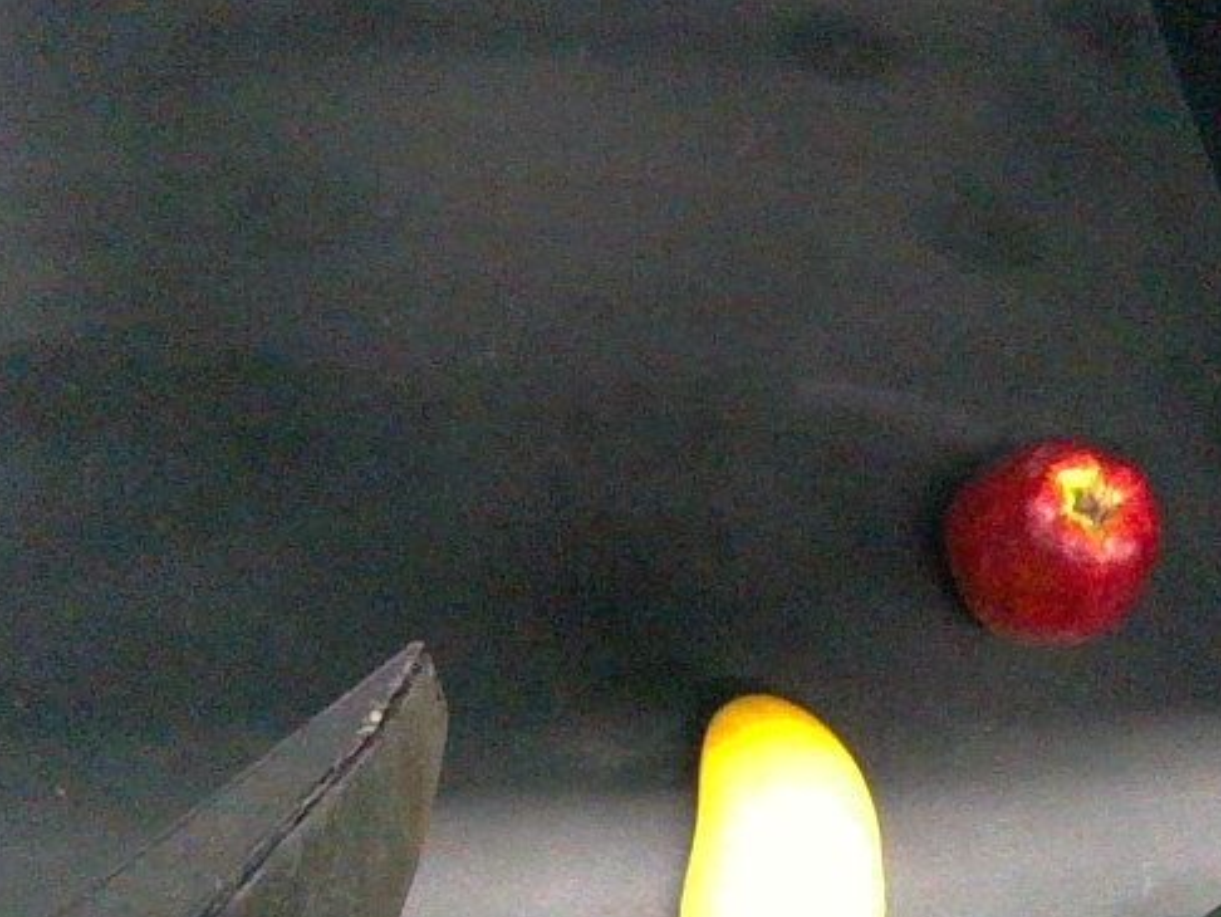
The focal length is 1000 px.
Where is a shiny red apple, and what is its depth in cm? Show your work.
Location: (1053, 543)
Edges: (954, 576), (1157, 509)
Span in pixels = sqrt((1157 - 954)**2 + (576 - 509)**2) = 214 px
True span ~ 7.4 cm
Distance from the camera = focal length * true span / span in pixels = 1000 * 7.4 / 214 = 34.6 cm
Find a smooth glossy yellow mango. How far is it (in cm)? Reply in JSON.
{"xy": [782, 873], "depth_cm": 29.5}
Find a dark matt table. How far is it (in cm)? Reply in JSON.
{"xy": [579, 335], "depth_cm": 43.5}
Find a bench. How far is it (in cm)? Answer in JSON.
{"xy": [579, 209], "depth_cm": 47.0}
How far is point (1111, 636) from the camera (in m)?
0.386
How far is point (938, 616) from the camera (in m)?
0.383
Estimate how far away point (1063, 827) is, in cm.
34.8
